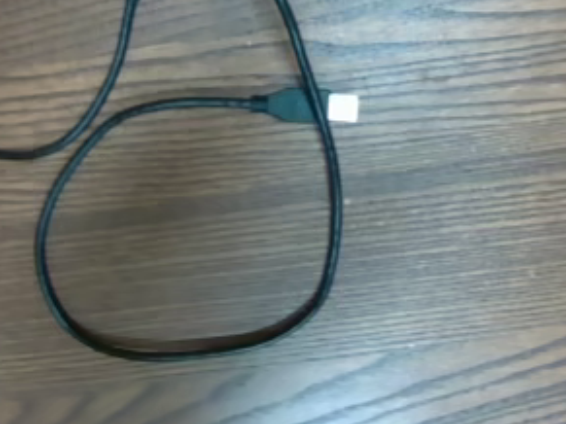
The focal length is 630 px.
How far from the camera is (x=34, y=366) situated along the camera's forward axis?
1.057ft

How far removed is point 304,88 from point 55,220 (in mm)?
136

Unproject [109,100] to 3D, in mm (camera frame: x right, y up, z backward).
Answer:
(-81, 53, -294)

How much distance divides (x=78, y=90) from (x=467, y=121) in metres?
0.18

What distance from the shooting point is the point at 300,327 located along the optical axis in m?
0.32

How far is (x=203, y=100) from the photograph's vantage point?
0.960ft

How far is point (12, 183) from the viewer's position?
0.30m

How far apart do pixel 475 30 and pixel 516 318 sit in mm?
142

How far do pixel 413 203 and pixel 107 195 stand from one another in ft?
0.48

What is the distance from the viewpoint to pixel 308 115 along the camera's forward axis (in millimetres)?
293

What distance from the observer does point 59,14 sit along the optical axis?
0.939ft

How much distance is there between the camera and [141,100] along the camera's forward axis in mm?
294

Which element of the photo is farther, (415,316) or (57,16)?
(415,316)

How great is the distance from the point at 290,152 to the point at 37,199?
0.406 feet

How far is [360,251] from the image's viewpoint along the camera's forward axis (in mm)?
310

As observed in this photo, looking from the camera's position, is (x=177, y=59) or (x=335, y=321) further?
(x=335, y=321)

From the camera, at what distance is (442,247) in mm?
310

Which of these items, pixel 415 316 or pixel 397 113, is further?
pixel 415 316

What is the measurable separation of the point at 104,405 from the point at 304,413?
0.334 ft

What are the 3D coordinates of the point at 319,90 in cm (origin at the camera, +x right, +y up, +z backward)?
(1.7, 5.7, -29.2)

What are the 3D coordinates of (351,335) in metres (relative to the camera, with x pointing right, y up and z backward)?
(0.034, -0.061, -0.319)
